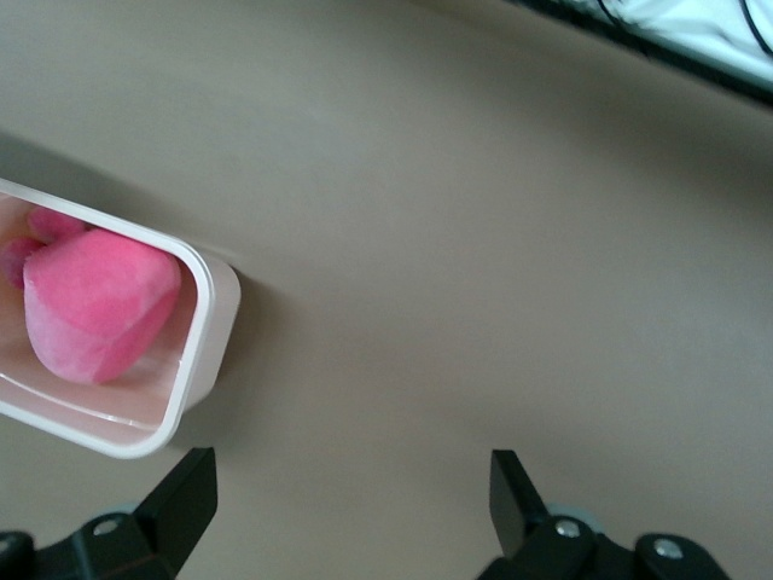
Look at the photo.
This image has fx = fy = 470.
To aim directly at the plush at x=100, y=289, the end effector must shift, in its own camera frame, up.
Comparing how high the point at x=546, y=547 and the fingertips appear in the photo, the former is lower.
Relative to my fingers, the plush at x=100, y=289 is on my left.
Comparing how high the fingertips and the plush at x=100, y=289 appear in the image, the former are lower.
